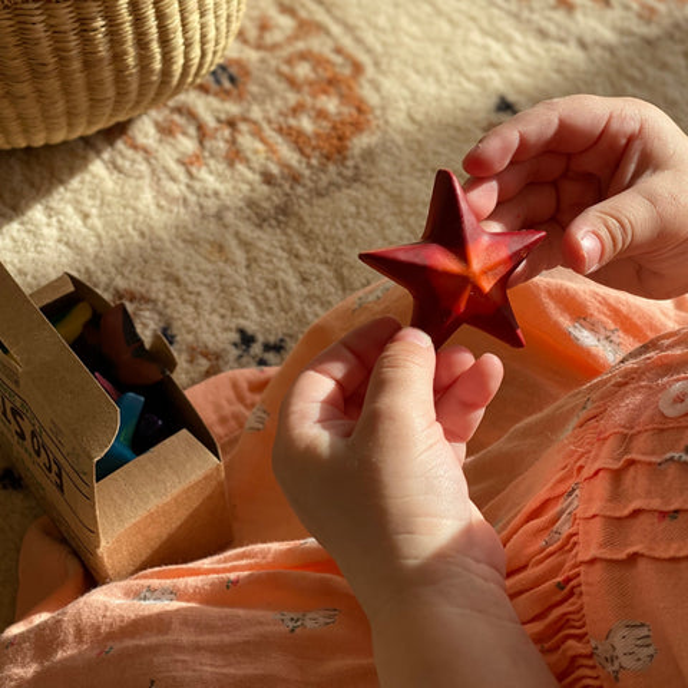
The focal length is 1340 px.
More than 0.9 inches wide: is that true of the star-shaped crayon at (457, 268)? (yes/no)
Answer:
Yes
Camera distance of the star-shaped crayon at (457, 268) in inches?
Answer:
13.8
